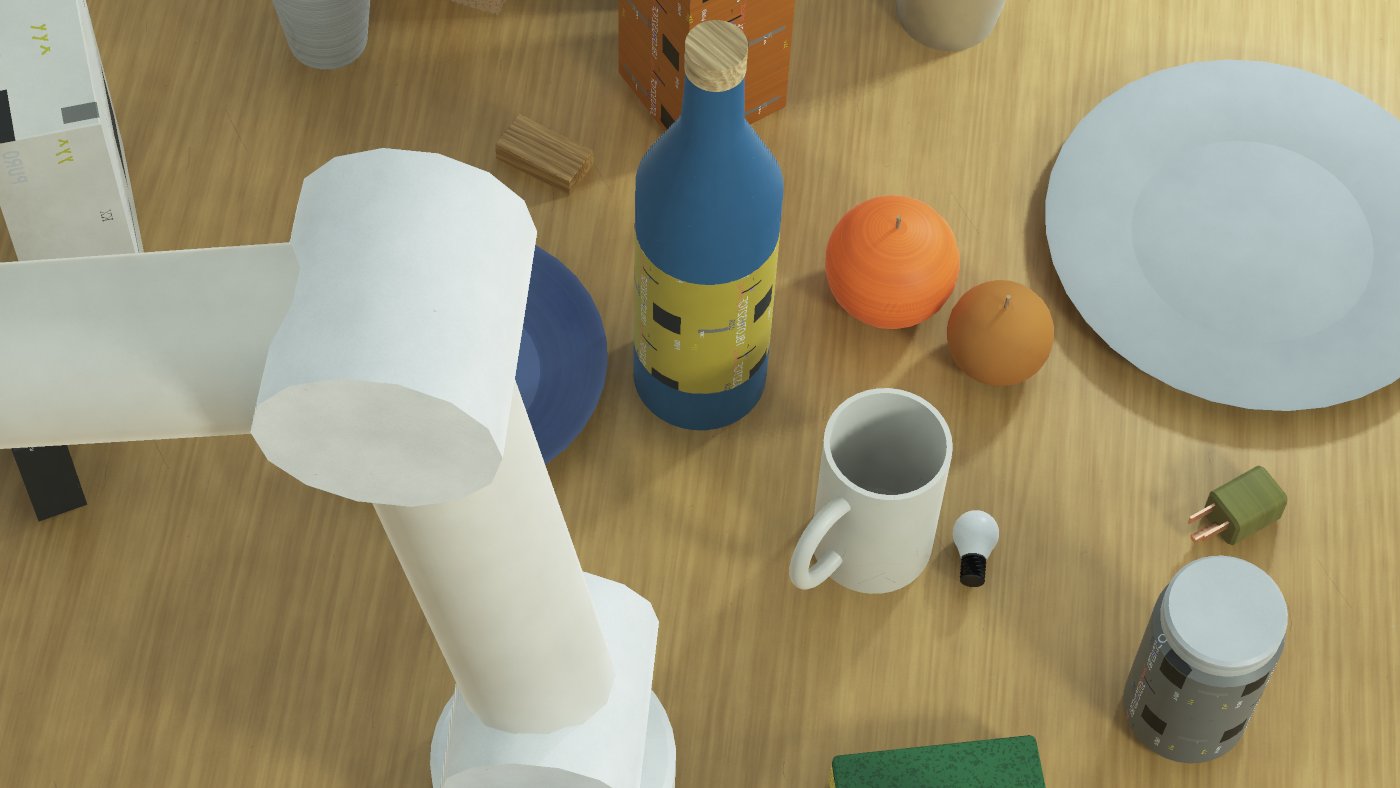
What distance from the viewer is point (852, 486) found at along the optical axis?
142.3 centimetres

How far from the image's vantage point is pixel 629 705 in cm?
134.4

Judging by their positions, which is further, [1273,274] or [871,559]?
[1273,274]

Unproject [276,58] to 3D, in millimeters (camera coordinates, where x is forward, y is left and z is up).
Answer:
(1686, 257, 204)

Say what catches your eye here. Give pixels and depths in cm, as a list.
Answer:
- bottle (706, 246): 140.1 cm
- jar (1205, 659): 136.4 cm

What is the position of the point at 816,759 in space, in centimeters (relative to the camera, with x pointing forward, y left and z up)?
(146.1, -6.1, -19.2)

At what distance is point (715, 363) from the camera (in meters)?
1.50

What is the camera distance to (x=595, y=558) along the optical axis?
151.8 centimetres

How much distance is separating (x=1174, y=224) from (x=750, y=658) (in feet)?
1.24

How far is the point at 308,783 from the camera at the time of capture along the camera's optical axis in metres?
1.45

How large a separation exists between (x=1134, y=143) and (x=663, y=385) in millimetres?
339

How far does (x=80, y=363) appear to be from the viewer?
3.478ft

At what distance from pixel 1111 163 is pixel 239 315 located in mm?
737

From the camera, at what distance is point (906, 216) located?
1.55 m

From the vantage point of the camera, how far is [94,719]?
4.794 ft

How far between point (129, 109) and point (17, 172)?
0.937ft

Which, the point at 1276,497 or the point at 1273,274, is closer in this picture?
the point at 1276,497

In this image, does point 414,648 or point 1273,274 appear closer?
point 414,648
